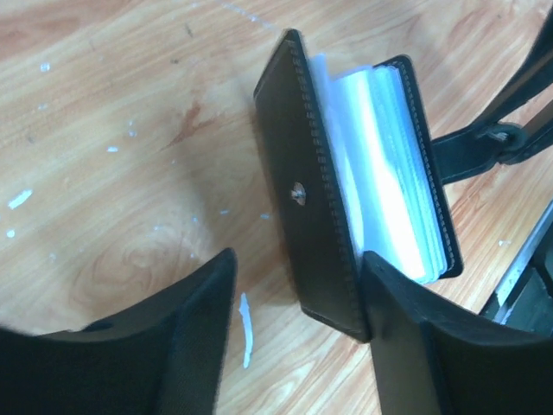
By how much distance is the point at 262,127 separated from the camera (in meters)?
0.179

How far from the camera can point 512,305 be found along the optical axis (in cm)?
26.3

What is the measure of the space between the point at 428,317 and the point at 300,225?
8.7 centimetres

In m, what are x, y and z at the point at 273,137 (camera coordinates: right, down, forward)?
(-0.001, -0.031, 0.169)

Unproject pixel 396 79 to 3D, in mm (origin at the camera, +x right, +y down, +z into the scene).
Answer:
(49, -52, 149)

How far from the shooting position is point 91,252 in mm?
154

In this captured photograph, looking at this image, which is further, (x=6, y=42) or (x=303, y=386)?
(x=303, y=386)

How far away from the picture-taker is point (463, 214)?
0.251 meters

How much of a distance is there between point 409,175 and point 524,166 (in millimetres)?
211

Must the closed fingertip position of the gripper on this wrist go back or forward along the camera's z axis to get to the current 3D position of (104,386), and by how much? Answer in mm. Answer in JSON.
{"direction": "back", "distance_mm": 93}

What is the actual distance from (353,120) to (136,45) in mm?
105

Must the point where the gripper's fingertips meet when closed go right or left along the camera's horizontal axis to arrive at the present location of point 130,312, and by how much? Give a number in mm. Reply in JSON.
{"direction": "left", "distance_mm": 43}

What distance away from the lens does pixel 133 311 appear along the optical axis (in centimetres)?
8.9

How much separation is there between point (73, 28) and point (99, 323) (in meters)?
0.139

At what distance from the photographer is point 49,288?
147 millimetres

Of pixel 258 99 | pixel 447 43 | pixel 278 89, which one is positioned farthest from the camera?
pixel 447 43

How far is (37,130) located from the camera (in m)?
0.152

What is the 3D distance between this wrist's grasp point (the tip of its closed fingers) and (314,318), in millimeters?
42

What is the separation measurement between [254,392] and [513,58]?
0.327 metres

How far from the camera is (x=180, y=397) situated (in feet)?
0.276

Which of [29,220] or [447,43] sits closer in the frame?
[29,220]

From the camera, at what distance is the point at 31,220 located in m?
0.147

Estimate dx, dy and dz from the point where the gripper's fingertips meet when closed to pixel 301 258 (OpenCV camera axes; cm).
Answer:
(0.2, 0.3, 2.0)

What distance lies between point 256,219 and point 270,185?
19 millimetres

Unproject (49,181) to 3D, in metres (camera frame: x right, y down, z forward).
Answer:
(-0.089, -0.010, 0.152)

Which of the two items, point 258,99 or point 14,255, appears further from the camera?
point 258,99

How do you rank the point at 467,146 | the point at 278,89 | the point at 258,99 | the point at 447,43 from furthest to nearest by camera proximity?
the point at 447,43, the point at 258,99, the point at 278,89, the point at 467,146
